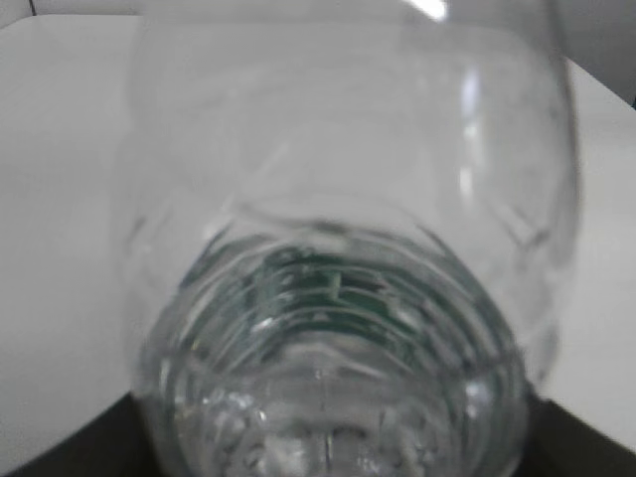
In this photo, of pixel <104, 120> and pixel <10, 20>, the one closer to the camera is pixel <104, 120>.
In this photo, of pixel <448, 237> and pixel <65, 407>, the one closer to the camera is pixel <65, 407>.
In this photo, of pixel <52, 192> and pixel <110, 397>, the one closer to the camera is pixel <110, 397>.
From the viewpoint of this photo, pixel <600, 374> is 18.5 centimetres away.
Measured in 3D, the distance from pixel <448, 237> to pixel <104, 120> is 25.3 centimetres.
The distance separating pixel <65, 407> and pixel <52, 192> is roughly 14.8 centimetres.
